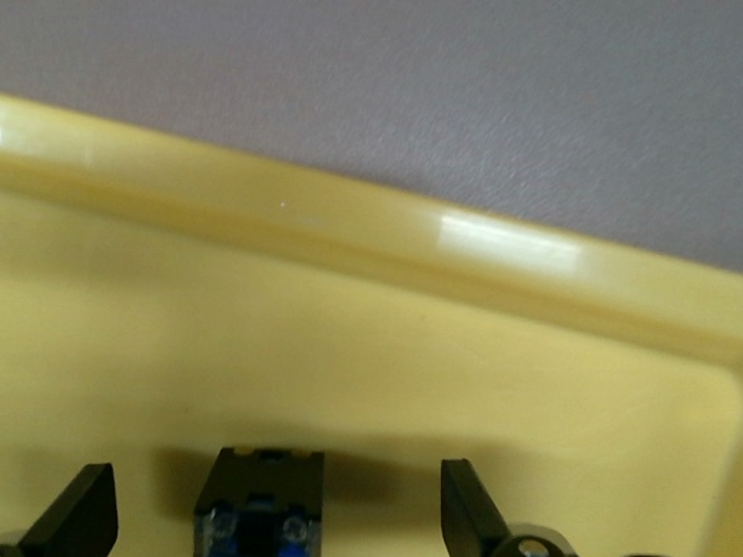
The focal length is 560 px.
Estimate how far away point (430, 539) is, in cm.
15.8
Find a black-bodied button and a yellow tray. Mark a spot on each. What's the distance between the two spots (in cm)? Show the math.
Black-bodied button: pixel (258, 524), depth ≈ 12.4 cm
Yellow tray: pixel (284, 221), depth ≈ 12.4 cm
Difference in the image plane ≈ 6.9 cm
Depth difference = 12.4 − 12.4 = 0.0 cm
Total distance = √(difference in the image plane² + depth difference²) = √(6.9² + 0.0²) = 6.9 cm
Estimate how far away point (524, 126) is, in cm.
14.3
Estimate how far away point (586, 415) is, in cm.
15.2
